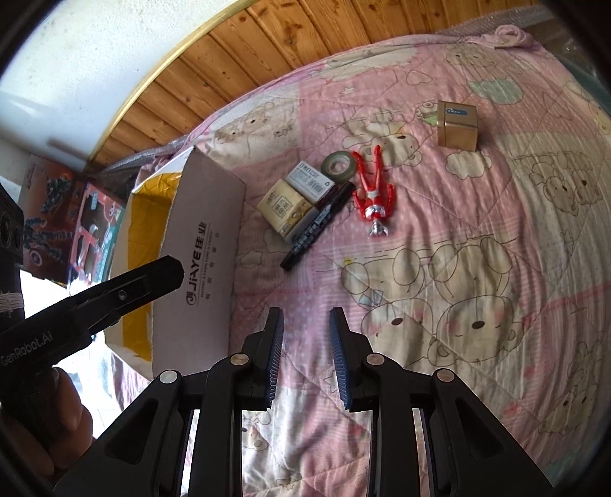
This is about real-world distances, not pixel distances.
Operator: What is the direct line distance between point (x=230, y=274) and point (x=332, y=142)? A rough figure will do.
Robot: approx. 0.24 meters
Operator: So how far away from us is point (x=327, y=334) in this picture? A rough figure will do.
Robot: approx. 0.25 meters
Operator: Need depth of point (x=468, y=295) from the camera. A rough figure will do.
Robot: approx. 0.19 meters
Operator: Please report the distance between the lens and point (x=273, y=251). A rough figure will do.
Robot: approx. 0.31 meters
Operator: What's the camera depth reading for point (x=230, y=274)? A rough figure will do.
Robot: approx. 0.33 meters
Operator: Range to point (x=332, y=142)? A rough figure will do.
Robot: approx. 0.32 meters
